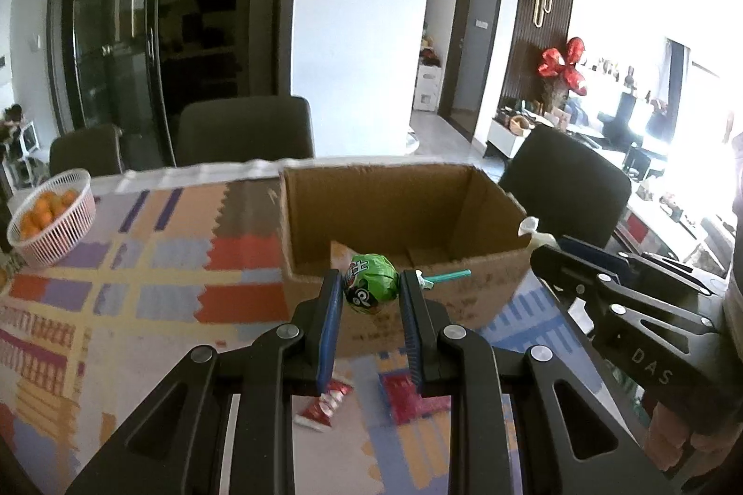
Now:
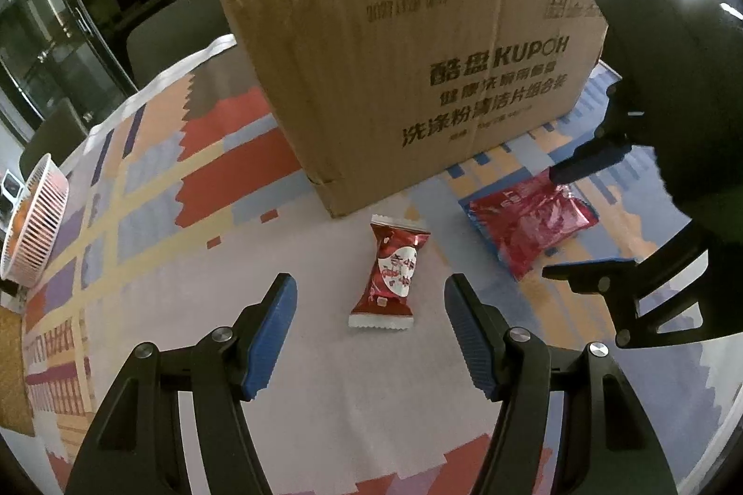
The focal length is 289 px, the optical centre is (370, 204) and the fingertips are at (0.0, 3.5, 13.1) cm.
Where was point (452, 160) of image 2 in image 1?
[383, 349]
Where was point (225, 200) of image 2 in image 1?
[234, 319]
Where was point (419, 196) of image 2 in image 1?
[357, 364]
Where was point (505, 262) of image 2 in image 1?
[392, 415]
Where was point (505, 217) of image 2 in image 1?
[400, 391]
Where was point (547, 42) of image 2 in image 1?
[457, 303]
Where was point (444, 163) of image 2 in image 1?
[378, 349]
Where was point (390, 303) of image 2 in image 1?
[320, 416]
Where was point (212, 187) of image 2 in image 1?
[226, 304]
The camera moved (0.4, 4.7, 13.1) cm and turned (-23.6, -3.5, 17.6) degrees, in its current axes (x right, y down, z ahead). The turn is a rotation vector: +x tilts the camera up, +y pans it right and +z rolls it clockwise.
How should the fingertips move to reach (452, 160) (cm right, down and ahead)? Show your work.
Same point in image 1: (383, 349)
Lens distortion: too large to triangulate
Depth by eye ~ 18.5 cm
Right of the camera ~ 5.4 cm
Down from the camera ~ -2.9 cm
Offset = (right, down, depth) - fingertips = (5.4, -2.9, 18.5) - (0.0, 3.5, 13.1) = (5.4, -6.4, 5.4) cm
Would the fingertips close on that exact spot? no
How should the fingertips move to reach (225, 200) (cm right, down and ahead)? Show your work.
Same point in image 1: (234, 319)
Lens distortion: large, but it has little effect on this depth
With the camera's turn undone = (234, 319) rotated by (23.6, 3.5, -17.6) degrees = (285, 224)
Disparity in x = 285 - 225 = 60 px
Pixels from centre = 285 - 370 = -85 px
Depth = (focal length * move right - pixels from centre * move ahead) / disparity = (289 * 0.4 - (-85) * 13.1) / 60 = (115.6 - (-1113.5)) / 60 = 1229.1 / 60 = 20.5 cm
Right of the camera ~ -11.3 cm
Down from the camera ~ -0.4 cm
Offset = (right, down, depth) - fingertips = (-11.3, -0.4, 20.5) - (0.0, 3.5, 13.1) = (-11.3, -3.9, 7.4) cm
Would the fingertips close on that exact spot? no
